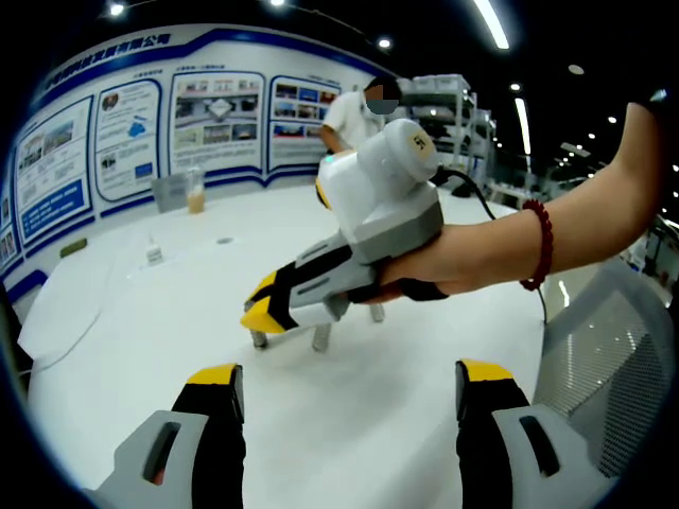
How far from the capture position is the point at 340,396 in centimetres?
17.1

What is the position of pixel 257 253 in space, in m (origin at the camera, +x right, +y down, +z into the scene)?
(-0.171, -0.011, 0.416)

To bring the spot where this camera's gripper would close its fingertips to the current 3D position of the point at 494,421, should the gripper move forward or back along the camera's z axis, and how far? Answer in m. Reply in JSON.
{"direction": "back", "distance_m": 0.067}

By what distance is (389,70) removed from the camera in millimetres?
2642

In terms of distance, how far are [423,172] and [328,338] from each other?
7.61 inches

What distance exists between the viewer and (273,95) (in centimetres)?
178.8

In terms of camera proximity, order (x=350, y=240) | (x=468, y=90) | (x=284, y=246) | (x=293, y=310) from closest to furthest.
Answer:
(x=350, y=240) < (x=293, y=310) < (x=284, y=246) < (x=468, y=90)

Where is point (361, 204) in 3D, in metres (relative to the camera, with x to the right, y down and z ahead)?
(0.009, -0.030, 0.120)

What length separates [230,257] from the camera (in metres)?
0.40

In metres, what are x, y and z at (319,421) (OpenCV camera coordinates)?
(-0.020, 0.130, 0.147)

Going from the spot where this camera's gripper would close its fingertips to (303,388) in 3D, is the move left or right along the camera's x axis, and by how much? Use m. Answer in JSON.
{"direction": "left", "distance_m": 0.040}

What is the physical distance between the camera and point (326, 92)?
216.8 cm

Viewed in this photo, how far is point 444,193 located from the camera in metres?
1.37

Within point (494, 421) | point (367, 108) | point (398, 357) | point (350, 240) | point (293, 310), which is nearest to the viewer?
point (494, 421)

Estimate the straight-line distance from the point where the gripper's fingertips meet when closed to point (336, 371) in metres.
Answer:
0.10

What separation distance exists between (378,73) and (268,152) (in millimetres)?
2196

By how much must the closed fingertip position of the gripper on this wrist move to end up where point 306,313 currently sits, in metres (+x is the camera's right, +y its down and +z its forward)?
(-0.030, -0.022, 0.033)

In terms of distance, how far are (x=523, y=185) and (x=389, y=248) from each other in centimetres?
631.8

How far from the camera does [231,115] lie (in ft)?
5.29

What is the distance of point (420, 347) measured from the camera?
0.23 m

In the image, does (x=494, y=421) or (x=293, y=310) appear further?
(x=293, y=310)

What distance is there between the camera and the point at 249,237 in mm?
495

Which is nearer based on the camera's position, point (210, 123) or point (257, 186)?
point (210, 123)

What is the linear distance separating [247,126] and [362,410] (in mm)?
2377

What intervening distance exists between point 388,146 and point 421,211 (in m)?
0.04

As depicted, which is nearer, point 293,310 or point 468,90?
point 293,310

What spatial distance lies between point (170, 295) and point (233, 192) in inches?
81.09
